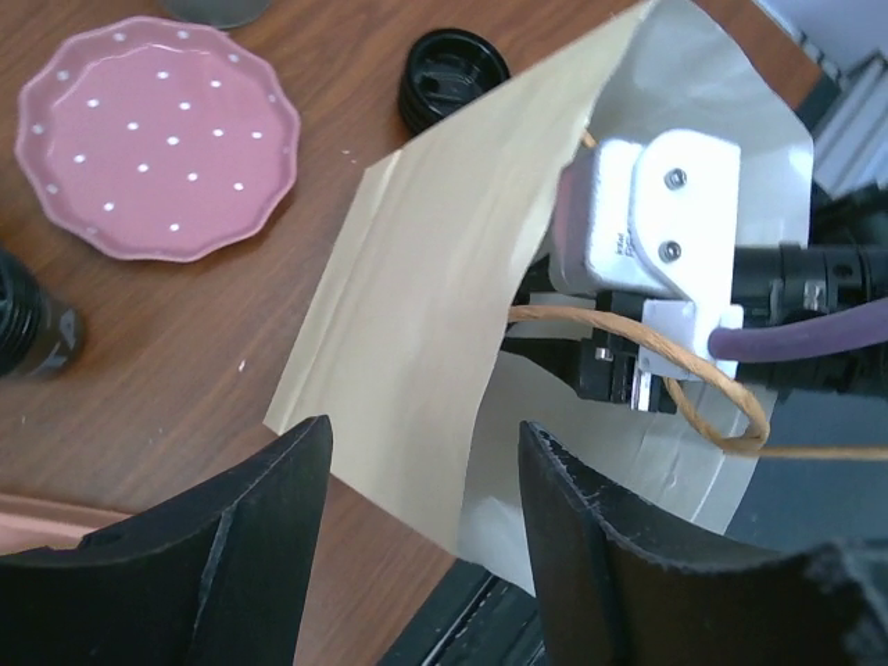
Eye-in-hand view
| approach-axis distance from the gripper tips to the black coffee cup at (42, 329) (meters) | 0.135 |
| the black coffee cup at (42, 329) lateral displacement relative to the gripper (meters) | 0.234 left |
